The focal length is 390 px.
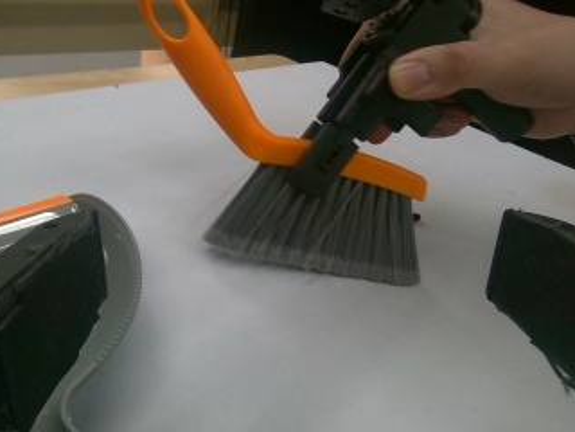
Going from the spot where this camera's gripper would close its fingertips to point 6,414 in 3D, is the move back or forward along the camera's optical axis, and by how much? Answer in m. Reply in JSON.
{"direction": "back", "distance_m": 0.056}

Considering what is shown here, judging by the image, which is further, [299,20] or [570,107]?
[299,20]

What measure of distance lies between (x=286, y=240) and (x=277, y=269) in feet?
0.087

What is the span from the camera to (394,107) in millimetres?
211

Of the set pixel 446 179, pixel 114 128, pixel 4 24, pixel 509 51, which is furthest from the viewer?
pixel 4 24

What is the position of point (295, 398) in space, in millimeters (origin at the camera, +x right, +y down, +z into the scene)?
(3, 85, 182)

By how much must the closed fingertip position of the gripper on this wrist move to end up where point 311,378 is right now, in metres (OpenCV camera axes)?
(0.011, 0.078, 0.080)

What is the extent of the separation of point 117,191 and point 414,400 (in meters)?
0.227

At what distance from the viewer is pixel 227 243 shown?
0.755 feet

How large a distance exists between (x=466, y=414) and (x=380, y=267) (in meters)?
0.089

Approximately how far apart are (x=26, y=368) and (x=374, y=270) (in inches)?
8.51

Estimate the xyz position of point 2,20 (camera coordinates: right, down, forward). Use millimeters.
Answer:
(-910, -624, 1164)

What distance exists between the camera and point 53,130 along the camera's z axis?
1.035 feet

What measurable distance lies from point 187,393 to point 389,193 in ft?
0.534

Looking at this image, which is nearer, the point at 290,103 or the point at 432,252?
the point at 432,252

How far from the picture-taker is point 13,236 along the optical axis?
207 mm

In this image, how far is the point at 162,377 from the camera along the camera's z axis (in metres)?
0.173

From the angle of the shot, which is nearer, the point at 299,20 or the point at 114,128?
the point at 114,128

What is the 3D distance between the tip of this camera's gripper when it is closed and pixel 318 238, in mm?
126

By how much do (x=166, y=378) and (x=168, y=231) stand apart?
0.342ft

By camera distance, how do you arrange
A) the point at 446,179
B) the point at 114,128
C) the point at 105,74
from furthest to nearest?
the point at 105,74, the point at 446,179, the point at 114,128

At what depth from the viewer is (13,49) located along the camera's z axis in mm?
1226

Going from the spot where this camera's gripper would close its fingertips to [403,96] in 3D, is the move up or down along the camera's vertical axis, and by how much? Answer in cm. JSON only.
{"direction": "up", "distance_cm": 6.0}

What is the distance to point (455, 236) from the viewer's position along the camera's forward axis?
0.331 meters

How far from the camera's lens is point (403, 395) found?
0.198 metres

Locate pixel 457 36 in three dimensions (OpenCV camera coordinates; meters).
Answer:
(0.084, -0.089, 0.200)

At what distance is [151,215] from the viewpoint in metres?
0.261
